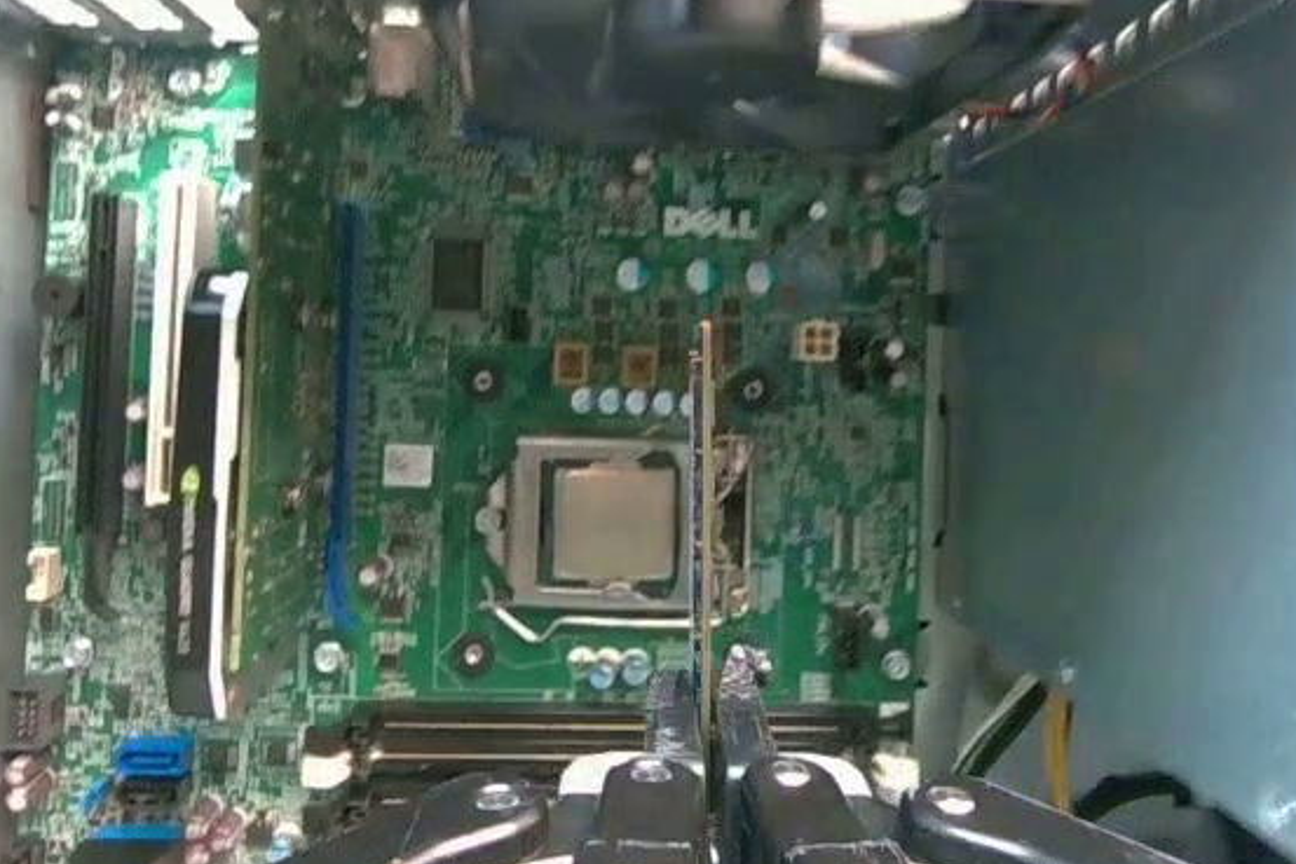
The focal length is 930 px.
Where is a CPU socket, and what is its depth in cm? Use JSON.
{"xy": [596, 506], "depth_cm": 25.2}
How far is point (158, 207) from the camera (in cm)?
25.1
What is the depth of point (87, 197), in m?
0.250
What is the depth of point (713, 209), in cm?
26.3
